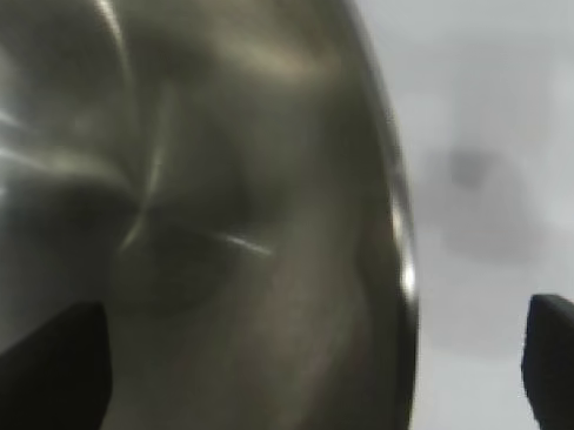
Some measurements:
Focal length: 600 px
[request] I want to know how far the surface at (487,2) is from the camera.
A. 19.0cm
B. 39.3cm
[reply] A
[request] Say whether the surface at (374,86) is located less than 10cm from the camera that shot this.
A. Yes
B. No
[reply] B
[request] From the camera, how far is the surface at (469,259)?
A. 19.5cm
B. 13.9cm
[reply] A
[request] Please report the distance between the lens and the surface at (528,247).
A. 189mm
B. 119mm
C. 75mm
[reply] A
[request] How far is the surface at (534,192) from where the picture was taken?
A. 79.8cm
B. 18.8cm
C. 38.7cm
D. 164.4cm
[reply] B
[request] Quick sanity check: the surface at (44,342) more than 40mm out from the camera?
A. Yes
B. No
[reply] A
